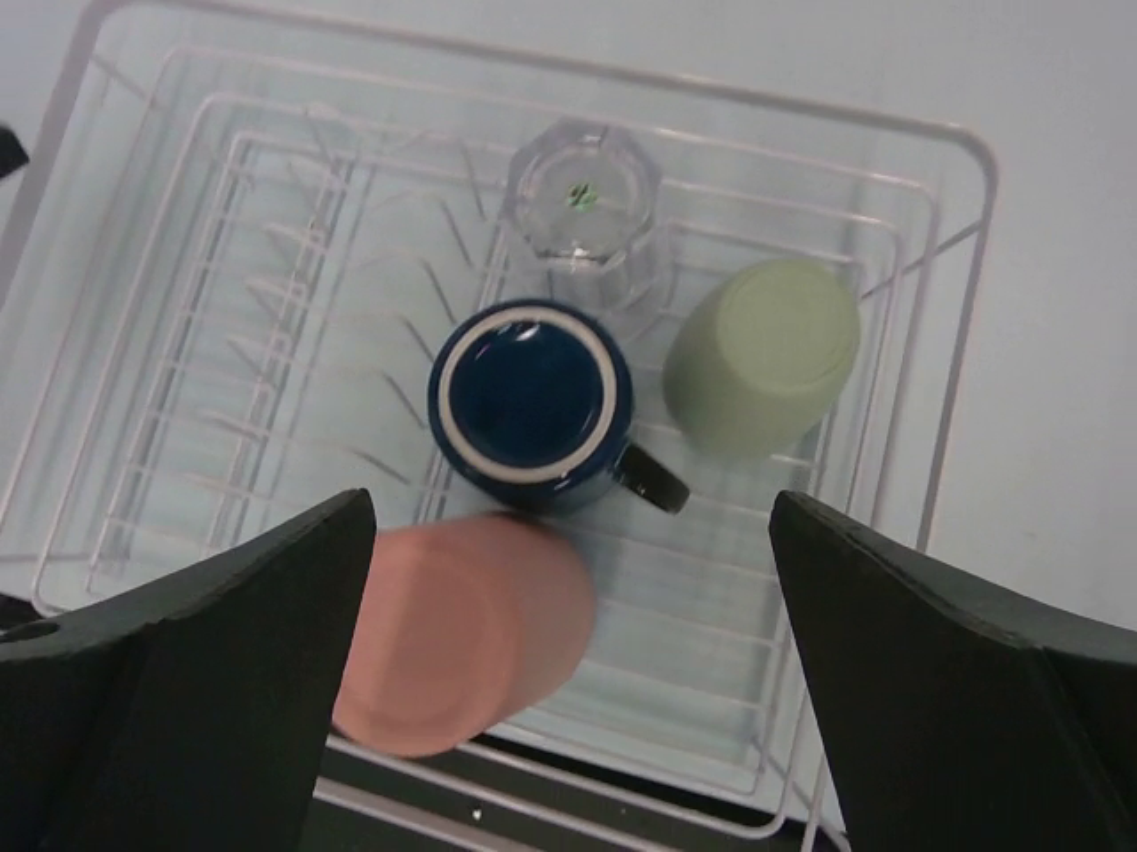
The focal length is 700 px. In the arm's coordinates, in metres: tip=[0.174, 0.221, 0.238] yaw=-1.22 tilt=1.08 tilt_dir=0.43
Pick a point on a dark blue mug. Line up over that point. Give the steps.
Dark blue mug: pixel (530, 403)
Spot straight below the gripper: (636, 538)
Gap right in the picture ≈ -0.034 m
Gap up in the picture ≈ 0.050 m
Picture right, in the arm's axes = (cos(yaw), sin(yaw)) = (cos(-1.22), sin(-1.22)) = (0.344, -0.939)
Picture up, in the arm's axes = (-sin(yaw), cos(yaw)) = (0.939, 0.344)
Move = gap right × picture right + gap up × picture up = -0.034 × (0.344, -0.939) + 0.050 × (0.939, 0.344) = (0.035, 0.049) m
Goal = tip + move = (0.174, 0.221) + (0.035, 0.049) = (0.209, 0.270) m
Distance to move = √(0.035² + 0.049²) = 0.060 m
Lined up before moving (within 0.02 m)? 0.060 ≥ 0.02, so no
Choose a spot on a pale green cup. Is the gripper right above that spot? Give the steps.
Pale green cup: pixel (759, 362)
Spot straight below the gripper: (636, 538)
Gap right in the picture ≈ 0.052 m
Gap up in the picture ≈ 0.058 m
Picture right, in the arm's axes = (cos(yaw), sin(yaw)) = (cos(-1.22), sin(-1.22)) = (0.344, -0.939)
Picture up, in the arm's axes = (-sin(yaw), cos(yaw)) = (0.939, 0.344)
Move = gap right × picture right + gap up × picture up = 0.052 × (0.344, -0.939) + 0.058 × (0.939, 0.344) = (0.072, -0.029) m
Goal = tip + move = (0.174, 0.221) + (0.072, -0.029) = (0.246, 0.192) m
Distance to move = √(0.072² + (-0.029)²) = 0.078 m
Lined up (within 0.02 m)? 0.078 ≥ 0.02, so no
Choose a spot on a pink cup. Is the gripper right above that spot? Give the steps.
Pink cup: pixel (480, 604)
Spot straight below the gripper: (636, 538)
Gap right in the picture ≈ -0.031 m
Gap up in the picture ≈ -0.023 m
Picture right, in the arm's axes = (cos(yaw), sin(yaw)) = (cos(-1.22), sin(-1.22)) = (0.344, -0.939)
Picture up, in the arm's axes = (-sin(yaw), cos(yaw)) = (0.939, 0.344)
Move = gap right × picture right + gap up × picture up = -0.031 × (0.344, -0.939) + (-0.023) × (0.939, 0.344) = (-0.032, 0.021) m
Goal = tip + move = (0.174, 0.221) + (-0.032, 0.021) = (0.142, 0.242) m
Distance to move = √((-0.032)² + 0.021²) = 0.038 m
Lined up (within 0.02 m)? 0.038 ≥ 0.02, so no
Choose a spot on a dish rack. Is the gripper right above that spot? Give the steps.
Dish rack: pixel (251, 235)
Spot straight below the gripper: (636, 538)
Gap right in the picture ≈ -0.226 m
Gap up in the picture ≈ 0.181 m
Picture right, in the arm's axes = (cos(yaw), sin(yaw)) = (cos(-1.22), sin(-1.22)) = (0.344, -0.939)
Picture up, in the arm's axes = (-sin(yaw), cos(yaw)) = (0.939, 0.344)
Move = gap right × picture right + gap up × picture up = -0.226 × (0.344, -0.939) + 0.181 × (0.939, 0.344) = (0.092, 0.274) m
Goal = tip + move = (0.174, 0.221) + (0.092, 0.274) = (0.266, 0.495) m
Distance to move = √(0.092² + 0.274²) = 0.289 m
Lined up (within 0.02 m)? 0.289 ≥ 0.02, so no
